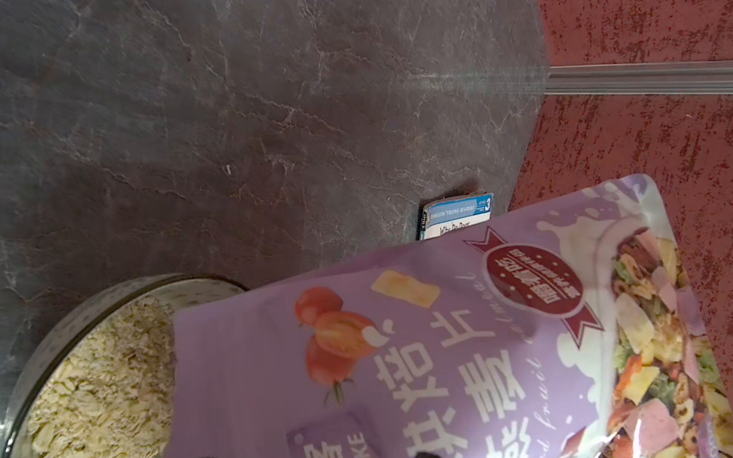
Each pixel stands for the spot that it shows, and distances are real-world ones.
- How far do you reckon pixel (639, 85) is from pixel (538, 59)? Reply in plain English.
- Roughly 183 mm.
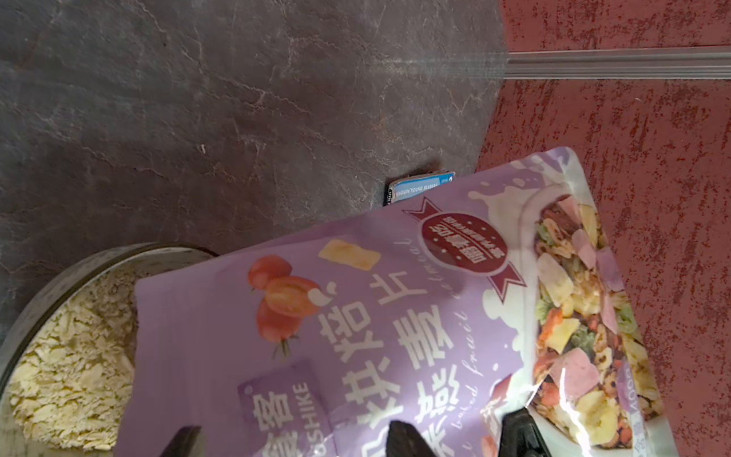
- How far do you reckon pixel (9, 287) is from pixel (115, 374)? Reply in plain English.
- Roughly 59 mm.
